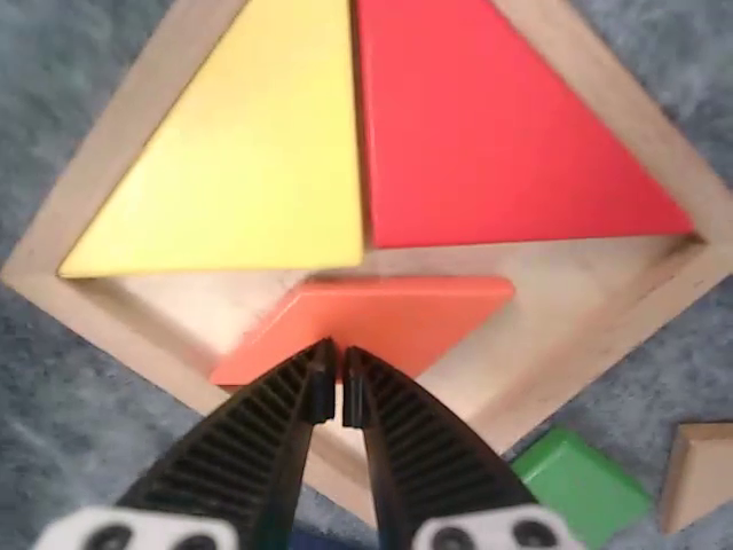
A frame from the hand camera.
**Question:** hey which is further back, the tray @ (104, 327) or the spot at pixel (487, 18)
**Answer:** the tray @ (104, 327)

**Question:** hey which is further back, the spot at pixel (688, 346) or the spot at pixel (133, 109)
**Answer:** the spot at pixel (688, 346)

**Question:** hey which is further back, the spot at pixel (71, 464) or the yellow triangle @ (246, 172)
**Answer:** the spot at pixel (71, 464)

